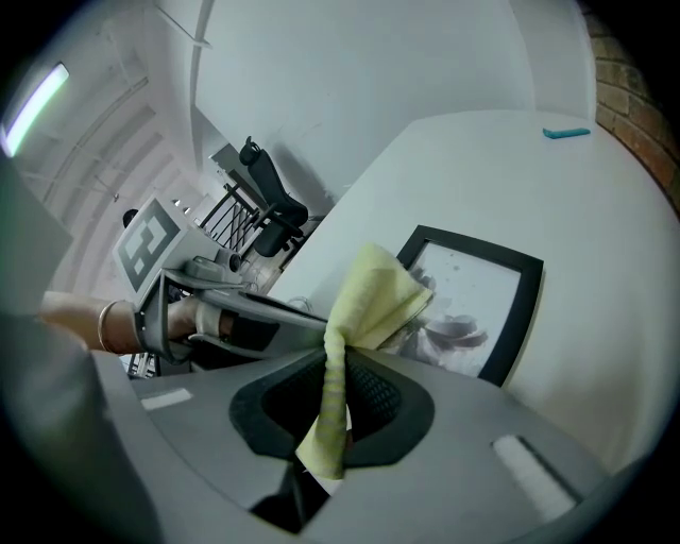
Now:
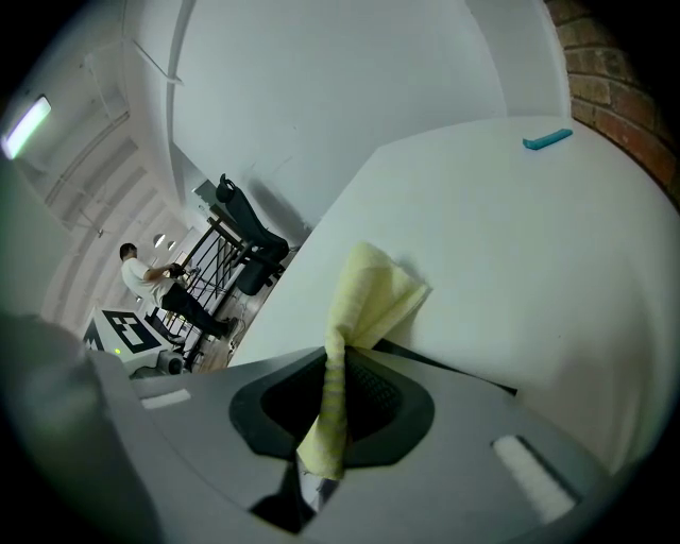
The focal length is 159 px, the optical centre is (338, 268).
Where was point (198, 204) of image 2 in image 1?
[215, 170]
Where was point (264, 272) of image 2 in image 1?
[283, 235]
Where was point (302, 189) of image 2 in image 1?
[328, 156]
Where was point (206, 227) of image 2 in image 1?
[222, 194]
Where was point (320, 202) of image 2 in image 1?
[345, 170]
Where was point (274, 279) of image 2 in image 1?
[291, 246]
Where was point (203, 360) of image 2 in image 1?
hidden
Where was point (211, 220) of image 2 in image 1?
[228, 186]
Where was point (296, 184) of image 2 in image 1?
[323, 150]
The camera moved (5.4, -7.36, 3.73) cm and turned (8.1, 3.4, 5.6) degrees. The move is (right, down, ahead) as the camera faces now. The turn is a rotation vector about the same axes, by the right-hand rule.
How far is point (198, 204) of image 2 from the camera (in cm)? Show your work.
Match in image 1: (215, 170)
Lens distortion: too large to triangulate
Depth by eye ≈ 277.2 cm
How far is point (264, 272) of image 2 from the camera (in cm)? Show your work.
Match in image 1: (283, 235)
Lens distortion: small
Without the rotation = (283, 235) rotated by (-8.1, -3.4, -5.6) degrees = (271, 263)
Parallax in y = 263 - 272 = -9 px, too small to triangulate
Depth by eye ≈ 118.0 cm
